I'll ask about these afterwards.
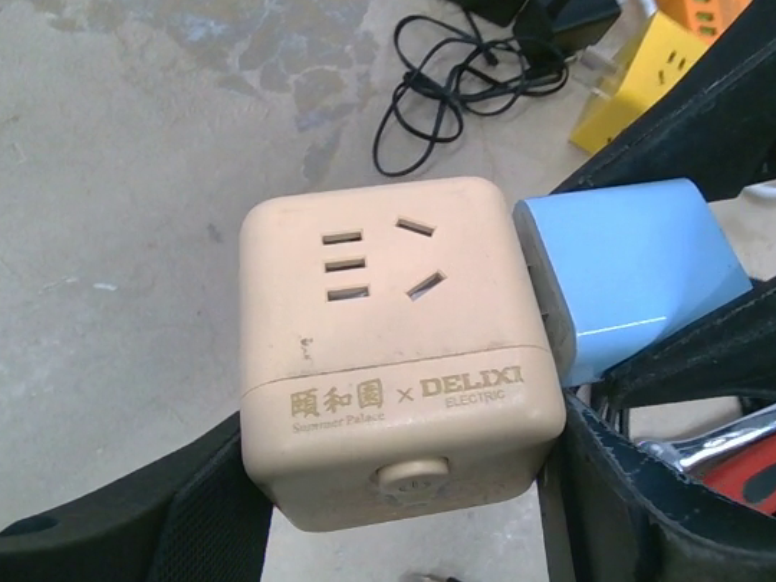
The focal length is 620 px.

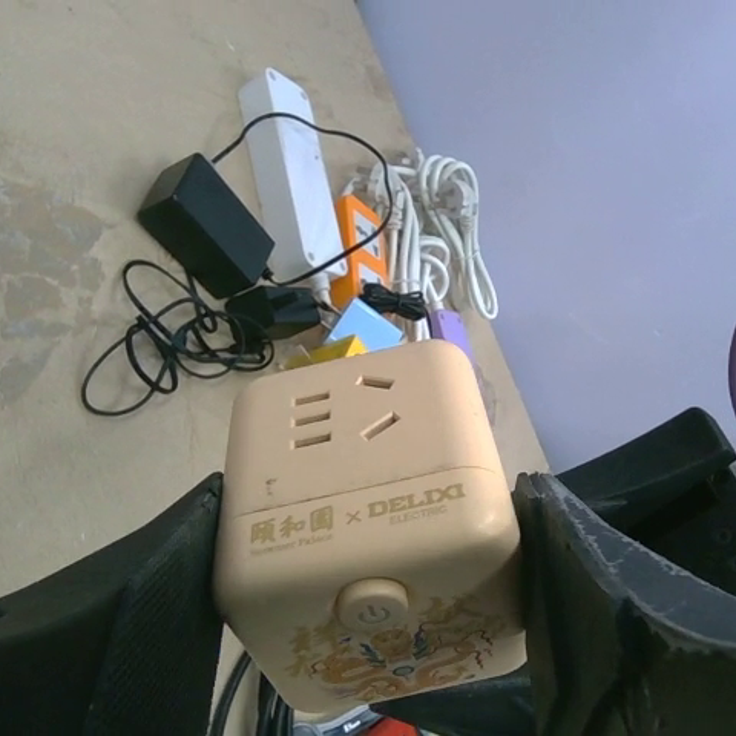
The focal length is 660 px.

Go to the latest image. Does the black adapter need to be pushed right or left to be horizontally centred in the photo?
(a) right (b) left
a
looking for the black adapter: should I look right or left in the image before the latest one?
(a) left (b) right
b
